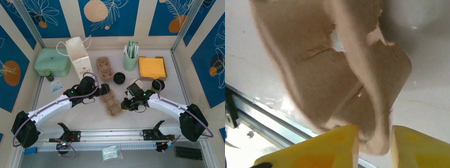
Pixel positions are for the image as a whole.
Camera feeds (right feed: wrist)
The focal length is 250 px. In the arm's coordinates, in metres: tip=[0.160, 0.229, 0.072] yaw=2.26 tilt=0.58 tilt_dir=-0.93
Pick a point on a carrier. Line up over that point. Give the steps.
Carrier: at (317, 56)
Spot straight below the gripper: (377, 134)
Offset right in the picture ≈ -0.067 m
Offset up in the picture ≈ 0.001 m
Picture right, in the arm's axes = (cos(yaw), sin(yaw)) = (cos(2.26), sin(2.26)) = (-0.636, 0.772)
Picture up, in the arm's axes = (-sin(yaw), cos(yaw)) = (-0.772, -0.636)
Move = offset right · picture right + offset up · picture up = -0.067 · (-0.636, 0.772) + 0.001 · (-0.772, -0.636) = (0.042, -0.052) m
New position = tip + move = (0.160, 0.229) + (0.042, -0.052) = (0.202, 0.177) m
Distance to move = √(0.042² + (-0.052)²) = 0.067 m
Lined up before moving (within 0.02 m)? 0.067 ≥ 0.02, so no
